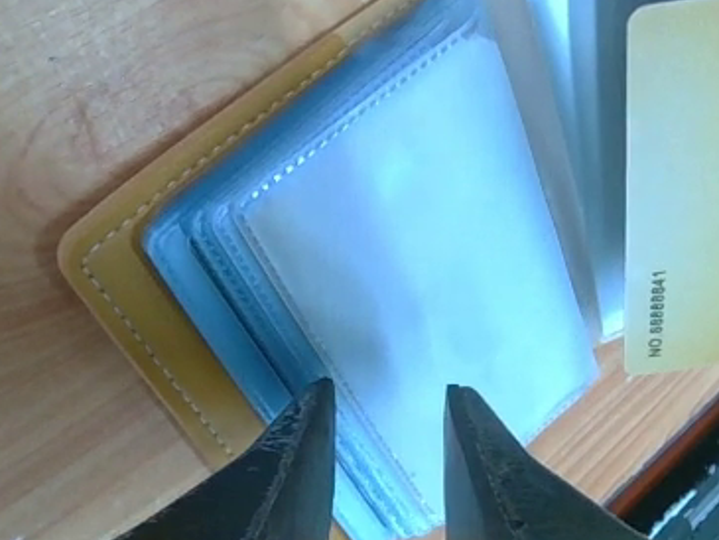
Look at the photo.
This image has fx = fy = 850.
I'd like to know which is nearer the camera: point 320,298 or point 560,367. Format: JSON

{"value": "point 320,298"}

How far does the camera sit from point 117,531? Use centimetres. Round it. Format: JSON

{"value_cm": 15}

Compared with point 522,288, is point 438,127 farther from the camera? Format: JSON

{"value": false}

Need depth of point 383,182 from the camera. Use centimetres. Round it. Format: JSON

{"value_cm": 14}

Camera distance of point 688,188? Use centimetres. Round it. Format: JSON

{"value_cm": 15}

